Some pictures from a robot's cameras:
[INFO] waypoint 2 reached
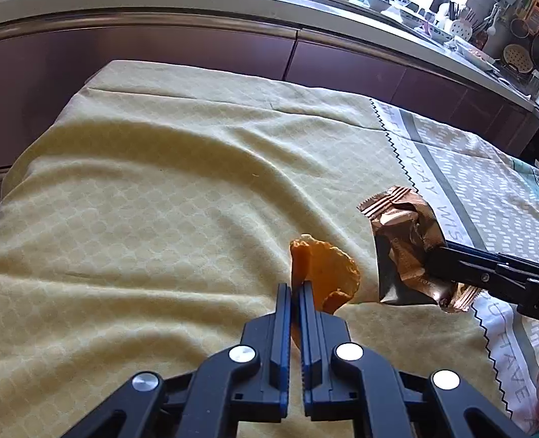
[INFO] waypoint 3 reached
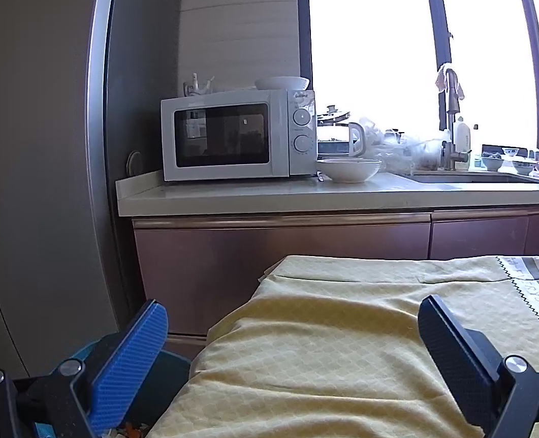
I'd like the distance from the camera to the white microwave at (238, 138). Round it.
0.85 m
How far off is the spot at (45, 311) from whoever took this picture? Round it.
0.68 m
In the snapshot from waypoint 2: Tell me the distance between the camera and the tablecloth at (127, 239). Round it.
0.18 m
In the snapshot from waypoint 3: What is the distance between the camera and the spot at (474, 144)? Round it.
1.14 m
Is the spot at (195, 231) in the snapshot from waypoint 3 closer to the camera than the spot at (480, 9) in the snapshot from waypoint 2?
yes
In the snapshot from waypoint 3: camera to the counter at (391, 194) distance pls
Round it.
0.67 m
